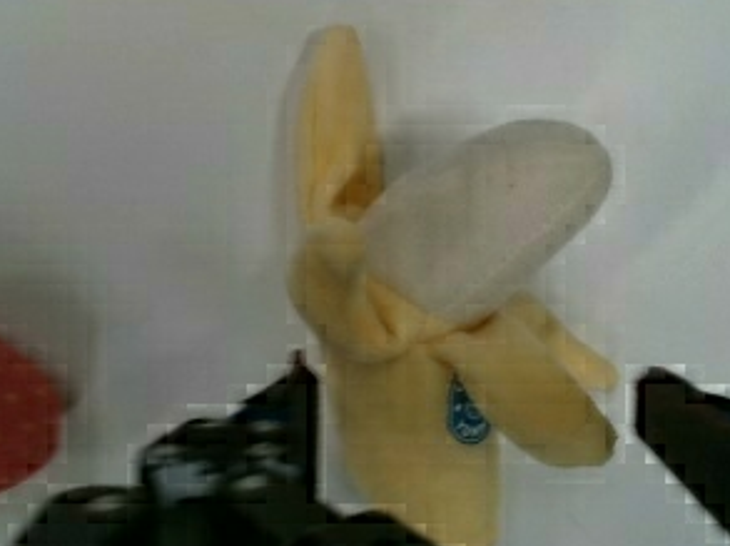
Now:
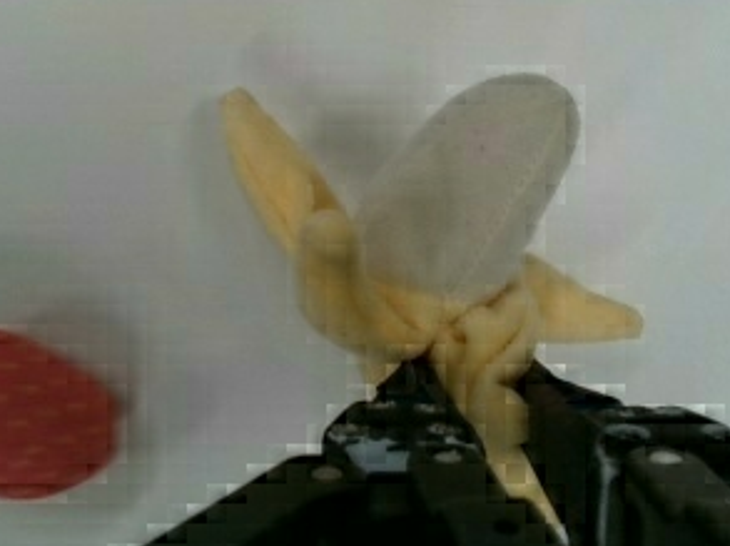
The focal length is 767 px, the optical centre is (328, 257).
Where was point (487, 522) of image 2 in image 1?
on the gripper
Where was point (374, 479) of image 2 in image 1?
on the gripper
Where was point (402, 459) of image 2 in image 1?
on the gripper
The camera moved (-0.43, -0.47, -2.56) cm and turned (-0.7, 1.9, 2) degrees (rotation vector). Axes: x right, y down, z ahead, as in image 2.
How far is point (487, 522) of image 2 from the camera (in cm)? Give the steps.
Same point in image 1: it moves with the camera, so can't triangulate
Estimated depth ≈ 8.8 cm
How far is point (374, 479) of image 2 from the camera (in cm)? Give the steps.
Same point in image 1: it moves with the camera, so can't triangulate
Estimated depth ≈ 11.0 cm
